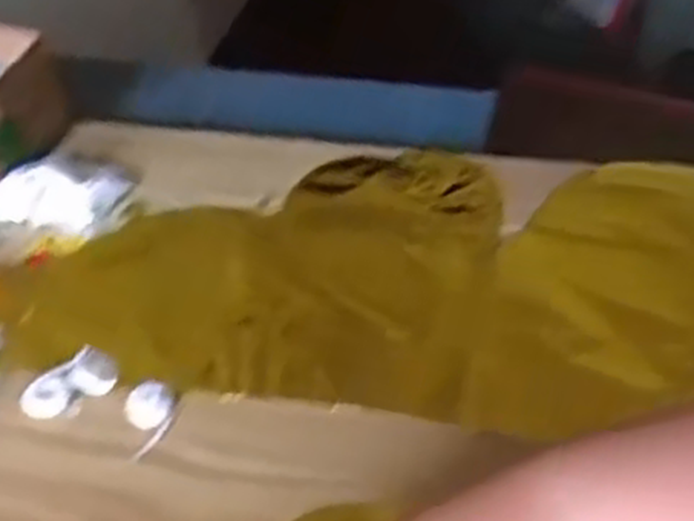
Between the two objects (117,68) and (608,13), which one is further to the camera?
(608,13)

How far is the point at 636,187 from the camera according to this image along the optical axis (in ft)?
1.980

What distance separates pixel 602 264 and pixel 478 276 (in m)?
0.070

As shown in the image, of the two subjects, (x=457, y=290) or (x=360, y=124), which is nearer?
(x=457, y=290)

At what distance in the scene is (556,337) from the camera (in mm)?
527

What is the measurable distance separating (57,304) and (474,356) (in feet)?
0.784

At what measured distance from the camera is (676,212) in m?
0.586

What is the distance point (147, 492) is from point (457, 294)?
0.195m

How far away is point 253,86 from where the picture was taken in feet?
2.511

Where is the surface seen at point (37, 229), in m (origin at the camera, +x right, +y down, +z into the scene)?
(-0.188, -0.019, 0.623)

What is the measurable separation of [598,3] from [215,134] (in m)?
1.796

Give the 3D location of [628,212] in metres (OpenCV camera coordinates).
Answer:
(0.168, -0.029, 0.588)

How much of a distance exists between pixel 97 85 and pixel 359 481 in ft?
1.388

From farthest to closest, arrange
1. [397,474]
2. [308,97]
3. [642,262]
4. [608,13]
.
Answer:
[608,13] → [308,97] → [642,262] → [397,474]

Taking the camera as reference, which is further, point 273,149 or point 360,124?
point 360,124

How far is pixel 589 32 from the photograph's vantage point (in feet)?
7.629

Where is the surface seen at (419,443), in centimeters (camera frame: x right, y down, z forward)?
(3.4, 8.7, 47.6)

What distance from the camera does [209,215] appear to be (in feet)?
1.967

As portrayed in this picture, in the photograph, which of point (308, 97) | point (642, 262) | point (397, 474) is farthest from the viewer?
point (308, 97)

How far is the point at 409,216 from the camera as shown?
0.594m

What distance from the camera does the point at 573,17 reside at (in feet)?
7.595

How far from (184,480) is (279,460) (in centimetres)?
4.6

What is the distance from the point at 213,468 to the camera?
19.04 inches
